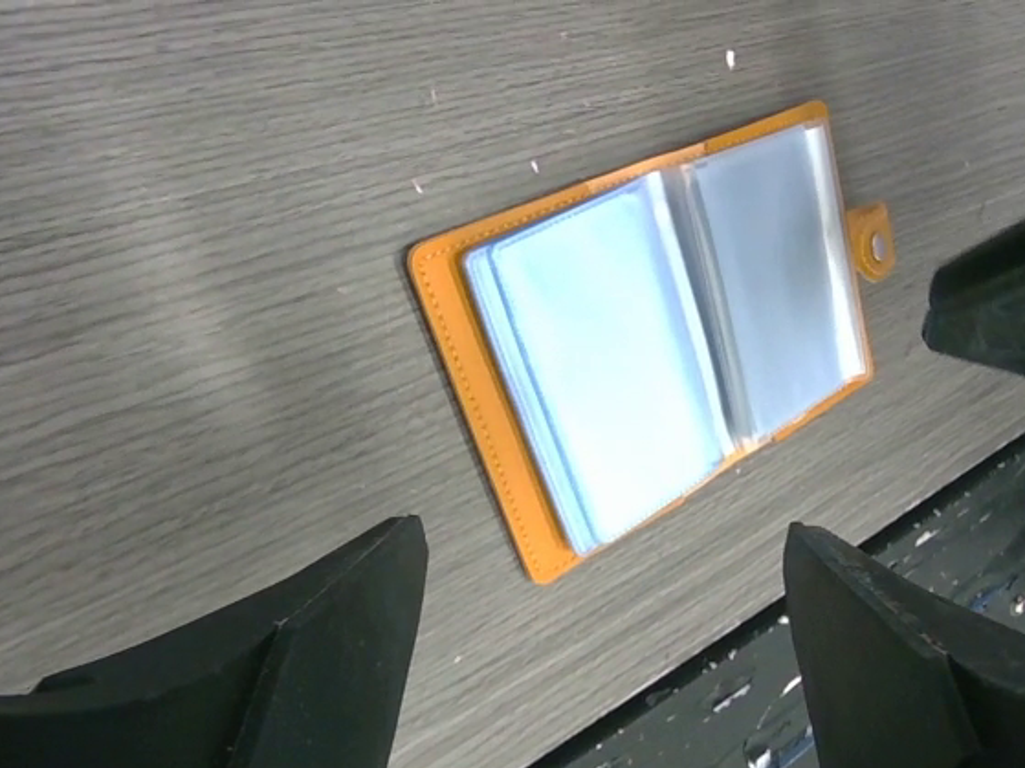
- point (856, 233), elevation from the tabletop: 1.7cm
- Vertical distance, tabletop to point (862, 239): 2.1cm
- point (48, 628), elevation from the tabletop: 0.0cm
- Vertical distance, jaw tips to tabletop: 8.1cm
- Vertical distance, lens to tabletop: 20.1cm
